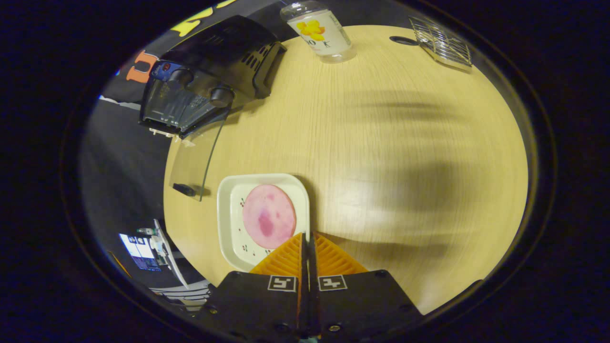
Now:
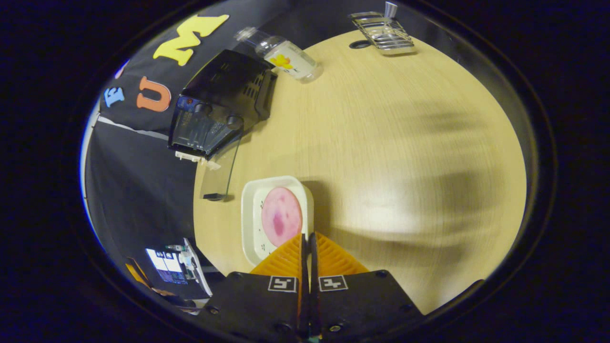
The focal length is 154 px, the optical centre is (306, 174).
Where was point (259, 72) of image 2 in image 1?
[267, 41]
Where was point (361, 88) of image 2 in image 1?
[407, 91]
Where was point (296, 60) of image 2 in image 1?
[331, 32]
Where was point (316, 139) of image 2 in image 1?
[339, 142]
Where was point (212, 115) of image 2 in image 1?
[193, 85]
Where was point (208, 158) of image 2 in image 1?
[182, 136]
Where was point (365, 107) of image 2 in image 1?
[411, 117]
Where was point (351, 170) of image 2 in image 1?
[385, 195]
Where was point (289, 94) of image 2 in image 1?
[302, 72]
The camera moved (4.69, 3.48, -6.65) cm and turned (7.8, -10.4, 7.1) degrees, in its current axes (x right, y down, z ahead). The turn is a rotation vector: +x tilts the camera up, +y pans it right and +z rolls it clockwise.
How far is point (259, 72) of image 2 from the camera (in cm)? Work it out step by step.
Match in image 1: (267, 41)
Lens distortion: too large to triangulate
Depth ~ 31.3 cm
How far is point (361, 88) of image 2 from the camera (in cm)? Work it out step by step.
Match in image 1: (407, 91)
Lens distortion: too large to triangulate
Depth ~ 18.8 cm
